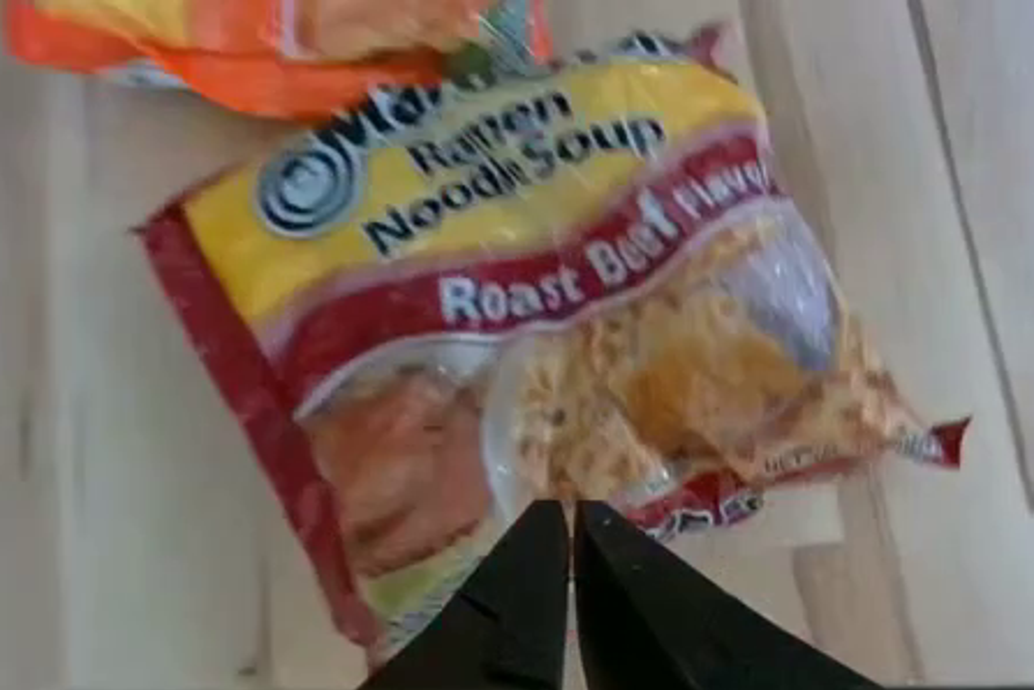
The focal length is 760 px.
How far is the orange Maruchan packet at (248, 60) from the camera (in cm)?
16.8
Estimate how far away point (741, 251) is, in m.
0.14
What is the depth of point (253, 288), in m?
0.15
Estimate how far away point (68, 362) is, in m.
0.18
